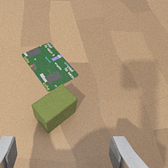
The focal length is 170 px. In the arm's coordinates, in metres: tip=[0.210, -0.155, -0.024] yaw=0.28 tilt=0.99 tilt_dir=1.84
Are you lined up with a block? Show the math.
Block: at (54, 108)
Where the gripper would land if it went straight down: (61, 159)
Error right in the image ≈ -0.008 m
Error up in the image ≈ 0.046 m
Image right, in the arm's axes = (cos(yaw), sin(yaw)) = (cos(0.28), sin(0.28)) = (0.961, 0.276)
Image up, in the arm's axes = (-sin(yaw), cos(yaw)) = (-0.276, 0.961)
Move = error right × image right + error up × image up = -0.008 × (0.961, 0.276) + 0.046 × (-0.276, 0.961) = (-0.020, 0.042) m
New position = tip + move = (0.210, -0.155) + (-0.020, 0.042) = (0.190, -0.113) m
Length of the move = √((-0.020)² + 0.042²) = 0.047 m
Lined up (within 0.02 m)? 0.047 ≥ 0.02, so no
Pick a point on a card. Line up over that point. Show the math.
Card: at (49, 66)
Where the gripper would land if it went straight down: (61, 159)
Error right in the image ≈ -0.019 m
Error up in the image ≈ 0.134 m
Image right, in the arm's axes = (cos(yaw), sin(yaw)) = (cos(0.28), sin(0.28)) = (0.961, 0.276)
Image up, in the arm's axes = (-sin(yaw), cos(yaw)) = (-0.276, 0.961)
Move = error right × image right + error up × image up = -0.019 × (0.961, 0.276) + 0.134 × (-0.276, 0.961) = (-0.055, 0.124) m
New position = tip + move = (0.210, -0.155) + (-0.055, 0.124) = (0.155, -0.031) m
Length of the move = √((-0.055)² + 0.124²) = 0.136 m
Already lined up (within 0.02 m)? 0.136 ≥ 0.02, so no
